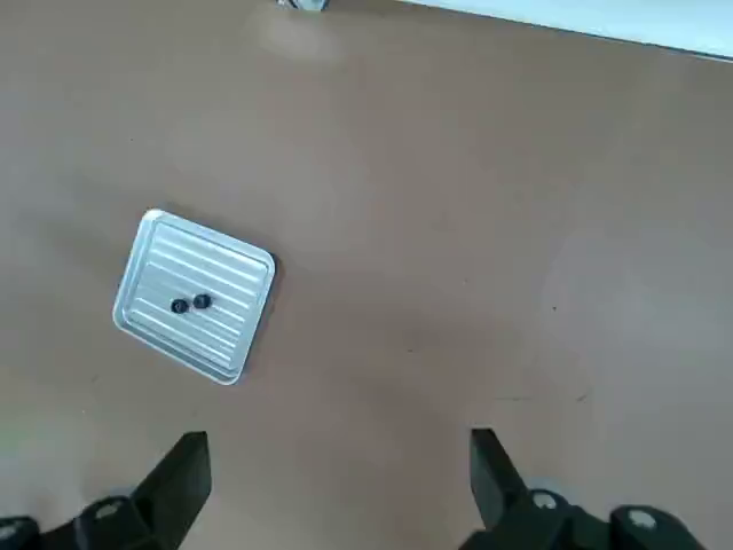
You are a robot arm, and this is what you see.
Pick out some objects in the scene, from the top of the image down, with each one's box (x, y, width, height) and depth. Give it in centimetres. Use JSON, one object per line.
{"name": "silver metal tray", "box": [113, 210, 163, 175], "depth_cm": 65.7}
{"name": "small black round object", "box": [192, 293, 20, 16], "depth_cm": 64.5}
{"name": "small black round object", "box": [171, 298, 18, 16], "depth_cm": 65.6}

